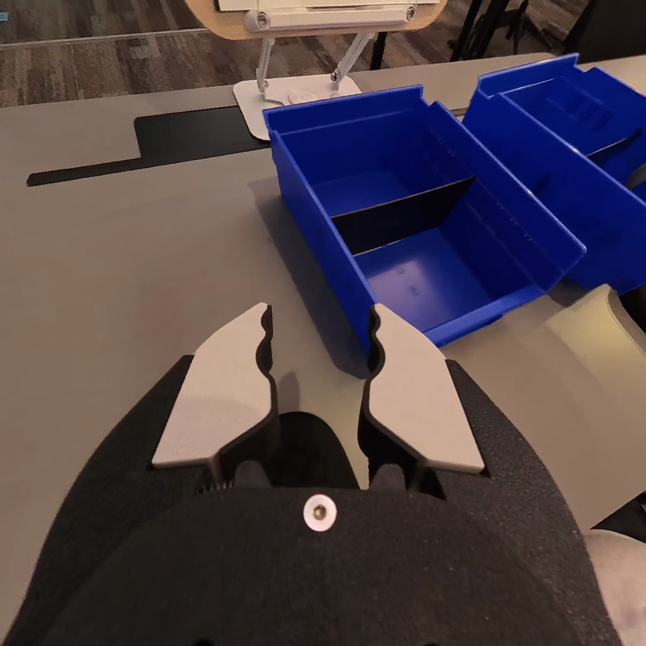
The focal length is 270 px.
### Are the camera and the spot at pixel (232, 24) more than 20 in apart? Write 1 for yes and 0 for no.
0

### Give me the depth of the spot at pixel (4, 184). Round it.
Approx. 34 cm.

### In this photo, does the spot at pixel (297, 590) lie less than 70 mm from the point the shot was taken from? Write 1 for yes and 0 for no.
1

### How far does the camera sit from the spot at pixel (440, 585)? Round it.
Approx. 4 cm.

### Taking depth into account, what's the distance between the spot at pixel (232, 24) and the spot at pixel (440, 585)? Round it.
Approx. 46 cm.

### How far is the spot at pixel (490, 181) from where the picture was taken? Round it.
Approx. 30 cm.

